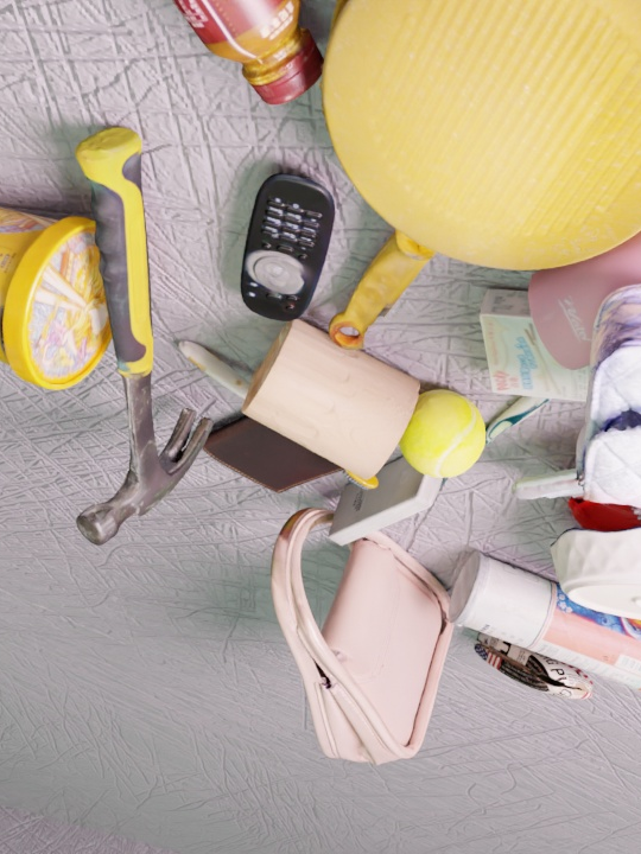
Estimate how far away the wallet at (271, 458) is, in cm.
92.7
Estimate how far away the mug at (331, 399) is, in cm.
81.0
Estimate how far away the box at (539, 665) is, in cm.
107.7
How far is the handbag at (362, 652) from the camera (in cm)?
99.1
